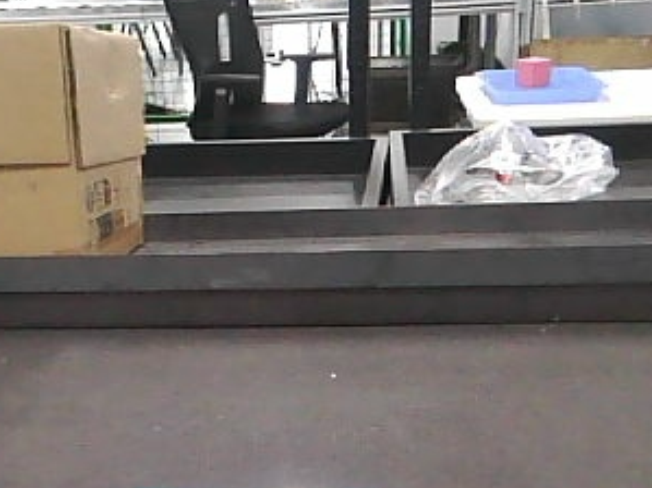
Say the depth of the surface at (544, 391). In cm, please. 86.9 centimeters
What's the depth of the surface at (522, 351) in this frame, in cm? 94.4 centimeters
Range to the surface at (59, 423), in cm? 84.3 centimeters
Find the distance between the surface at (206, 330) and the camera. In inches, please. 40.1 inches
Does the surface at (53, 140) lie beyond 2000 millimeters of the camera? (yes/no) no
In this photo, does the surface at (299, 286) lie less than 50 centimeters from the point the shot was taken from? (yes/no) no
